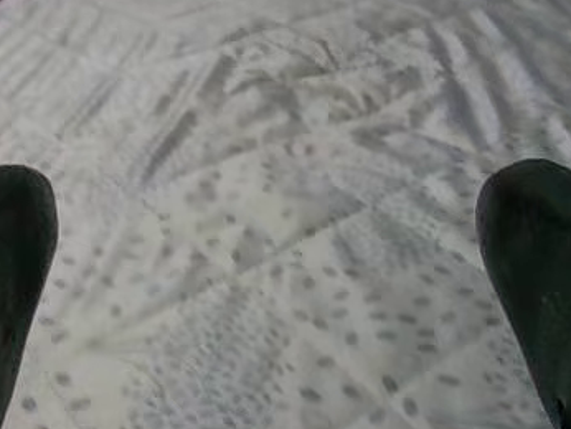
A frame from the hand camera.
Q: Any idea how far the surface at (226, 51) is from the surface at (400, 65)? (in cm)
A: 15.7 cm
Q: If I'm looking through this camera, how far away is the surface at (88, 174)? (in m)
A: 0.426 m
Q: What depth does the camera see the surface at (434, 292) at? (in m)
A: 0.327 m
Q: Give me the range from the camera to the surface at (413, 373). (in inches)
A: 11.3 in
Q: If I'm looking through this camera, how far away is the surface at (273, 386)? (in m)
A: 0.280 m
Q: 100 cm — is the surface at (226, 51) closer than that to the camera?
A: yes
